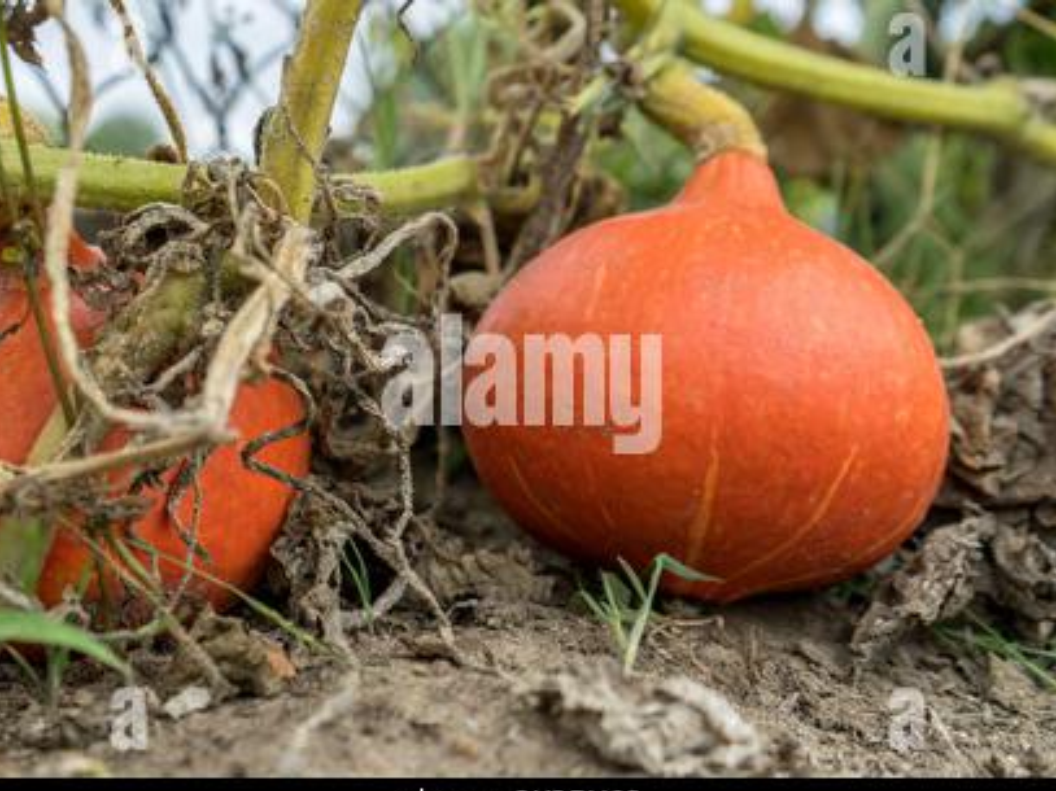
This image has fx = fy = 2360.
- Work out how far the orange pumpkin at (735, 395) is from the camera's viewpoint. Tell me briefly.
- The depth is 76.6 cm.
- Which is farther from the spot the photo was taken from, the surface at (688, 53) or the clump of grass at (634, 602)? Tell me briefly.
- The surface at (688, 53), it's more distant.
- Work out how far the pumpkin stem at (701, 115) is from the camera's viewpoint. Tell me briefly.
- About 88.8 cm.
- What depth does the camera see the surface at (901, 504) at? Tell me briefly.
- Around 79.9 cm.
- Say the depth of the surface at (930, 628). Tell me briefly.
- Approximately 83.9 cm.
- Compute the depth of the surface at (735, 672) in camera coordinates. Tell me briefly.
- The depth is 77.0 cm.
